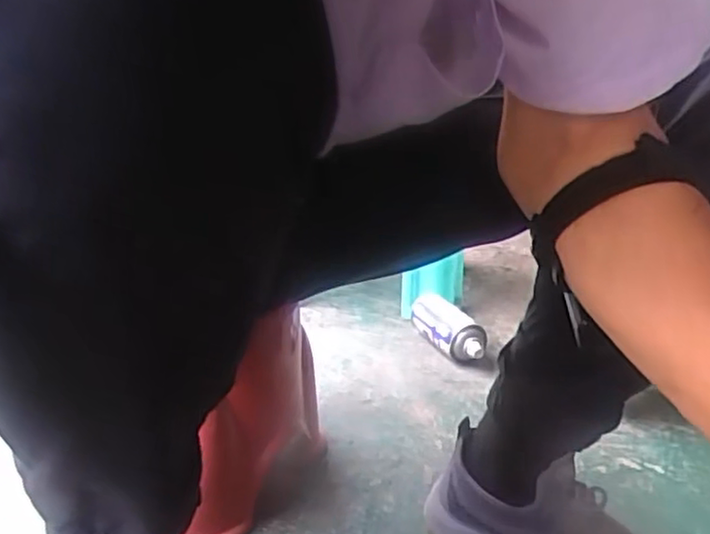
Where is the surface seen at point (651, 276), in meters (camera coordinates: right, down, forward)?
(0.128, 0.004, 0.283)

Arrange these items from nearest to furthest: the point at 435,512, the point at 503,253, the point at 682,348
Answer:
the point at 682,348 < the point at 435,512 < the point at 503,253

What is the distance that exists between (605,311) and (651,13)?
12.9 cm

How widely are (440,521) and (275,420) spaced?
0.18 meters

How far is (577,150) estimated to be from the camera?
32.1 cm

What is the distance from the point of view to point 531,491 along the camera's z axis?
0.52 metres

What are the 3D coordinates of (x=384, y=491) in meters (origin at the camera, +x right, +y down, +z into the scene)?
(0.030, 0.228, 0.669)

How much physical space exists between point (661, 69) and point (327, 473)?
535 mm

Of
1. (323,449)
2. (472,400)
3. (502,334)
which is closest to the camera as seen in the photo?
(323,449)

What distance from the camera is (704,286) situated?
27.0cm

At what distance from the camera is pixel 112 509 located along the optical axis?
29.5cm

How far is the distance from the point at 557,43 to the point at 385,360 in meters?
0.73

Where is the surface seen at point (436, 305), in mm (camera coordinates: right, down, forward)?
(127, 60, 1023)

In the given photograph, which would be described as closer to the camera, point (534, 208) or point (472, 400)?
point (534, 208)

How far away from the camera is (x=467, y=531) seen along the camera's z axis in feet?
1.86

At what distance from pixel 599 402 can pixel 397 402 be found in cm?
35.9

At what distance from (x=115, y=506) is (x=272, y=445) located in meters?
0.35

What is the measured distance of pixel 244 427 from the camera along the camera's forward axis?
613 mm

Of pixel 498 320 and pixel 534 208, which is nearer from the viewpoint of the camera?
pixel 534 208

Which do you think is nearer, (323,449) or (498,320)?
(323,449)

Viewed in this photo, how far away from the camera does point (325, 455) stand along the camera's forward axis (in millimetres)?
723

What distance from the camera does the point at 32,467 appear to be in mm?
277

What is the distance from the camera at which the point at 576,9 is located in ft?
0.92
